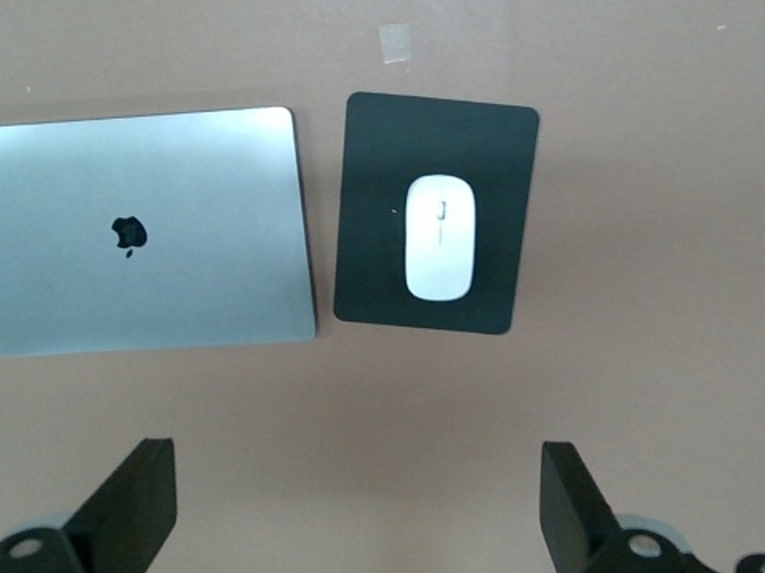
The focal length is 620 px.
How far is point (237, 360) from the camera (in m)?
0.579
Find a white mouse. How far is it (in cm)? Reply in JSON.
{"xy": [442, 202], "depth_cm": 52.1}
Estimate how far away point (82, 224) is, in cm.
53.7
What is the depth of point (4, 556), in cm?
10.1
